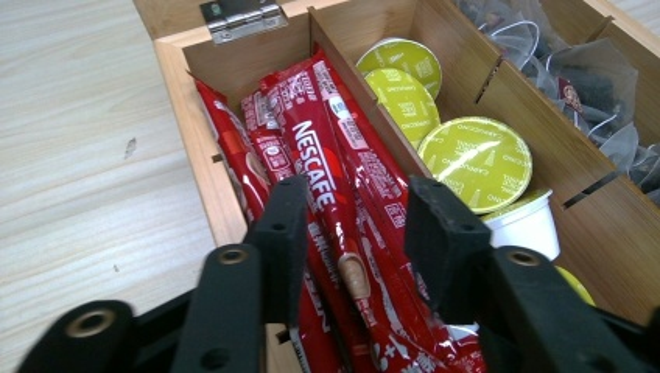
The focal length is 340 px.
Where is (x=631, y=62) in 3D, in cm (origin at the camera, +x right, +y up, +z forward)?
(15.3, 6.3, 17.1)

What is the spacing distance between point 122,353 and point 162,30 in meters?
0.159

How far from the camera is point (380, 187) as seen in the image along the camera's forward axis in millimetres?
130

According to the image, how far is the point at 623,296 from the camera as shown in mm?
145

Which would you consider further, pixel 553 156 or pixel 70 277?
pixel 70 277

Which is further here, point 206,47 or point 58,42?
point 58,42

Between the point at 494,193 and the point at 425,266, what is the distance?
9.2cm

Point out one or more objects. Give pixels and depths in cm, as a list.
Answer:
- capsules (473, 159): 16.6 cm
- red sticks (327, 159): 12.2 cm

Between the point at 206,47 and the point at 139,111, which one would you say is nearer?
the point at 206,47

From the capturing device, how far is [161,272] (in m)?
0.183

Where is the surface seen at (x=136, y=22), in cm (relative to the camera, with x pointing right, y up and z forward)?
(-16.4, 13.9, 28.3)

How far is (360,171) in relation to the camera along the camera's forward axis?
133mm

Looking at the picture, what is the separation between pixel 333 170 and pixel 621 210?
117 millimetres

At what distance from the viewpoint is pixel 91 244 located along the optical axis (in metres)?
0.190

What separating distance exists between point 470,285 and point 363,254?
4.4 cm

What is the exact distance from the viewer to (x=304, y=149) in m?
0.126

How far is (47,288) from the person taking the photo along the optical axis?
17.9cm

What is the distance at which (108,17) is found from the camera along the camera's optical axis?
0.285 metres
